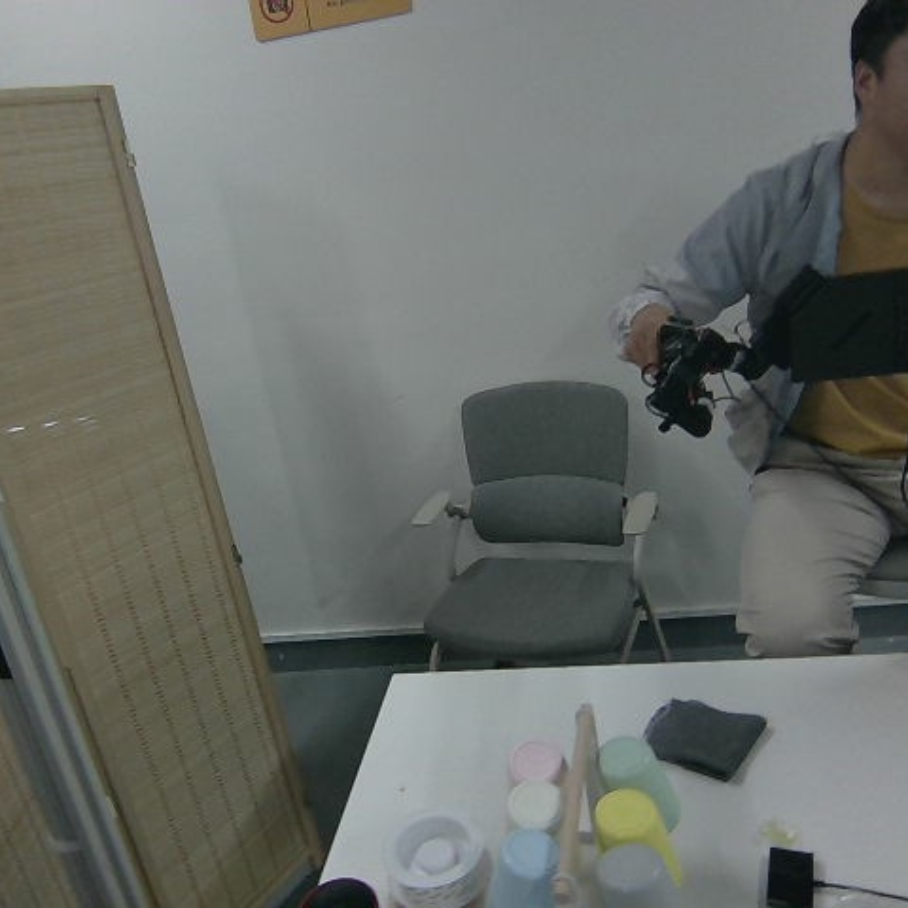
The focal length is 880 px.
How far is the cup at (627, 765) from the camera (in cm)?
83.2
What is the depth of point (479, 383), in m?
2.434
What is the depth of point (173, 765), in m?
1.670
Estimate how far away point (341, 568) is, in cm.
272.1
